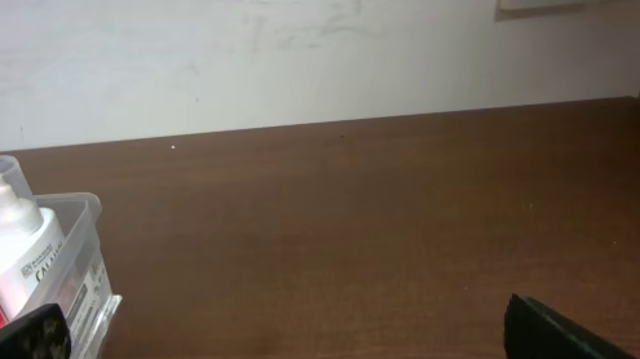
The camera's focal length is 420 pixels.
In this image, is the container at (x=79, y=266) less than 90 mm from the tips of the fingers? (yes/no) no
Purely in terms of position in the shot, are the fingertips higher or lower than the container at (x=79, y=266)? The fingertips are lower in the shot.
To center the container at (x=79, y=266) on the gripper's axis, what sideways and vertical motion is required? The sideways and vertical offset from the gripper's axis to the container at (x=79, y=266) is 120 mm to the left and 91 mm down.
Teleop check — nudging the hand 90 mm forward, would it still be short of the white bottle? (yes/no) yes
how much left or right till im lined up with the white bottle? With respect to the gripper tips, the lateral displacement of the white bottle is 146 mm to the left.
